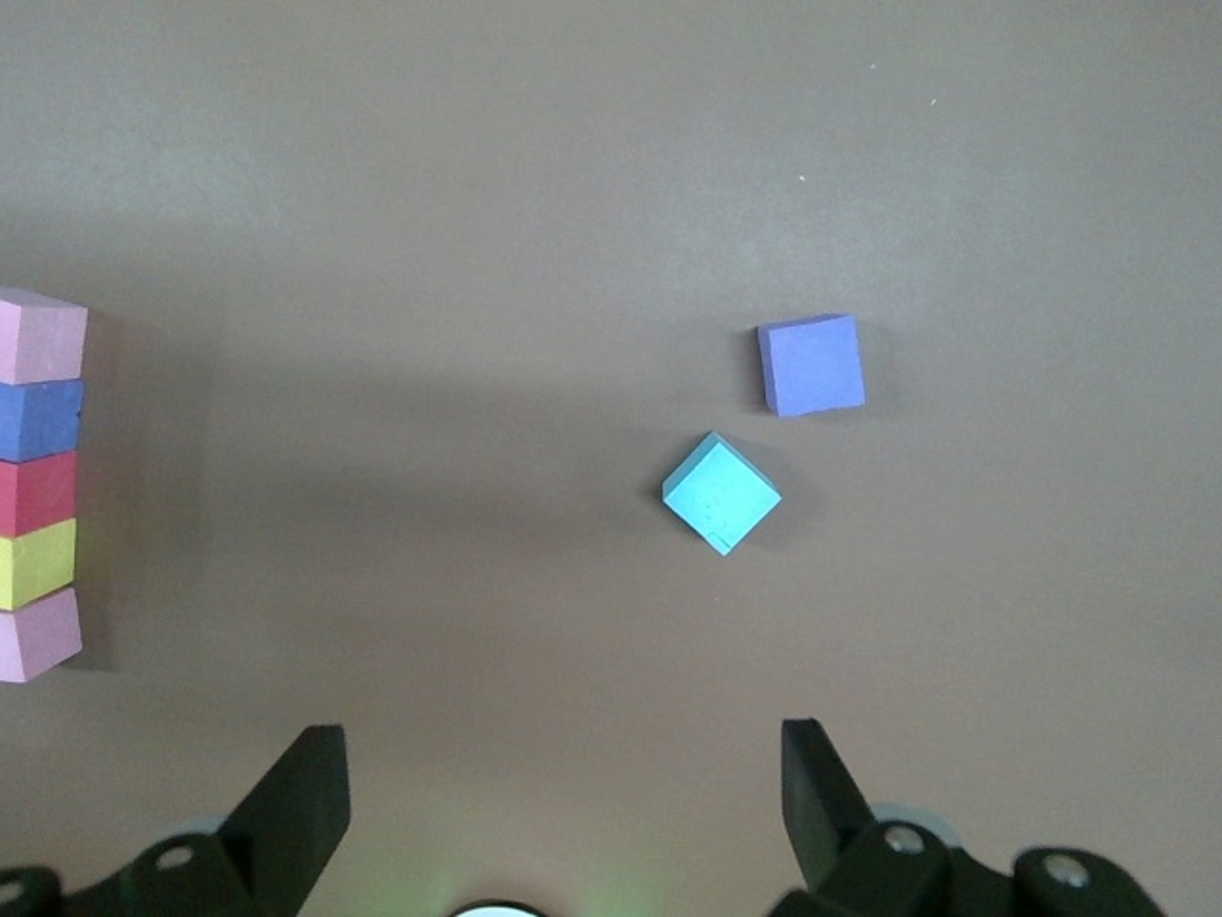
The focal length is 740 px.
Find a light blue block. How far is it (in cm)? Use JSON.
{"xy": [715, 491], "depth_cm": 52.4}
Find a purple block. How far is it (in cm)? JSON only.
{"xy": [812, 358], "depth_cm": 50.0}
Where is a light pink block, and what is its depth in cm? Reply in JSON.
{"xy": [41, 635], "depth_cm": 59.9}
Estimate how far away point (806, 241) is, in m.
0.541
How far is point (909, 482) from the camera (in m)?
0.569
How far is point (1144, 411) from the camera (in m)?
0.547
